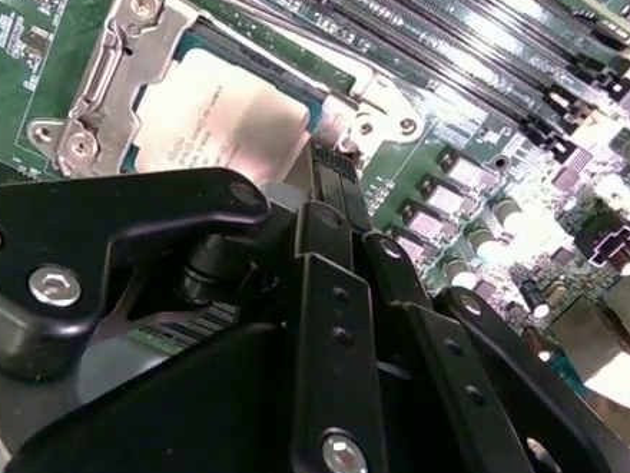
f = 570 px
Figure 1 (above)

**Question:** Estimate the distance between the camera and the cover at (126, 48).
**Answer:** 14.9 cm

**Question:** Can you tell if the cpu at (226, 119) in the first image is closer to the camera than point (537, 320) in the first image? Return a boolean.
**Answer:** True

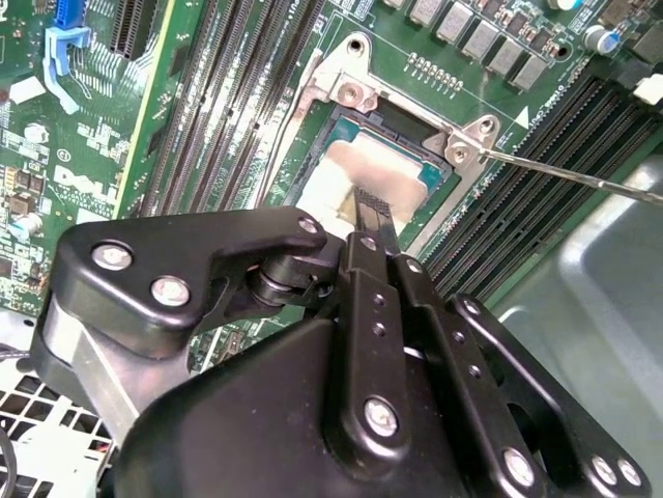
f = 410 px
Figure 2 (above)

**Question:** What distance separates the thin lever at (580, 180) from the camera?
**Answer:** 11.0 cm

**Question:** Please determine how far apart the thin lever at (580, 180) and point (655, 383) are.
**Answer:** 7.2 cm

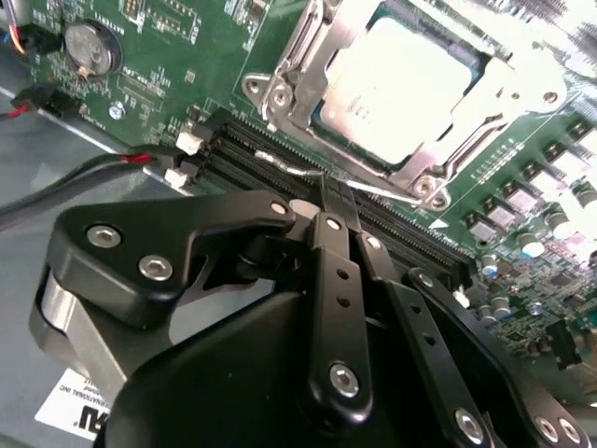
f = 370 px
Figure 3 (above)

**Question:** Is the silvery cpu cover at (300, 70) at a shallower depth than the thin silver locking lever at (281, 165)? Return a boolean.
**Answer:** True

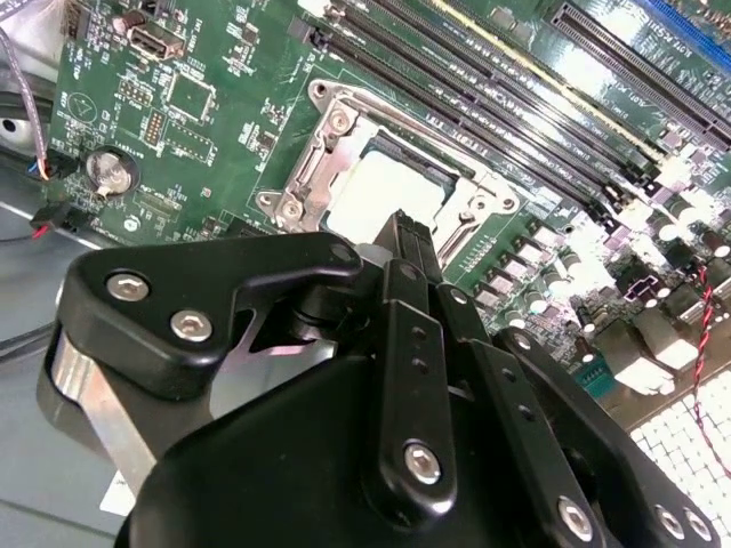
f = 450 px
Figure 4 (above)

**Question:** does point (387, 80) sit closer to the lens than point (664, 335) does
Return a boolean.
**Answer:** True

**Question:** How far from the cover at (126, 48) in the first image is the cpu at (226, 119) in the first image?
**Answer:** 3.3 cm

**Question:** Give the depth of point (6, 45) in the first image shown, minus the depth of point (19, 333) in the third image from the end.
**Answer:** -8.8 cm

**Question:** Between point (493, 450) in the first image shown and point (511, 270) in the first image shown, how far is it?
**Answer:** 13.0 cm

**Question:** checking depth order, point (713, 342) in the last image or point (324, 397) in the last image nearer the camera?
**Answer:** Point (324, 397) in the last image

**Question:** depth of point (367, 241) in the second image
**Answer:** 12.6 cm

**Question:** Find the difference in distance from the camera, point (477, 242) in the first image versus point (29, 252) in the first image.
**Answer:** 11.3 cm

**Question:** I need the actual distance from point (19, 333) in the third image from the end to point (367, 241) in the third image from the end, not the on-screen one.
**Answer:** 23.1 cm

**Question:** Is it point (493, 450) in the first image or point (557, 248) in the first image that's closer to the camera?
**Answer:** Point (493, 450) in the first image

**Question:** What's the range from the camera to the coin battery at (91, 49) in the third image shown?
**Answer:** 15.0 cm

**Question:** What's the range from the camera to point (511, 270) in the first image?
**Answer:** 19.9 cm

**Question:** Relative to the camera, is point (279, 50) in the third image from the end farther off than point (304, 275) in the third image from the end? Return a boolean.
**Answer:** True

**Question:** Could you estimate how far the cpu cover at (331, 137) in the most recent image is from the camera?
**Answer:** 18.5 cm

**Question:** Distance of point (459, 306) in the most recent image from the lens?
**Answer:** 12.2 cm

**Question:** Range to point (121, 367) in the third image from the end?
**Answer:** 6.6 cm

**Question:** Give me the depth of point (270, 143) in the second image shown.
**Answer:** 15.5 cm

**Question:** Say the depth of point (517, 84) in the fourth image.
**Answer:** 17.1 cm

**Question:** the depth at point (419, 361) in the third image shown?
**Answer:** 7.7 cm

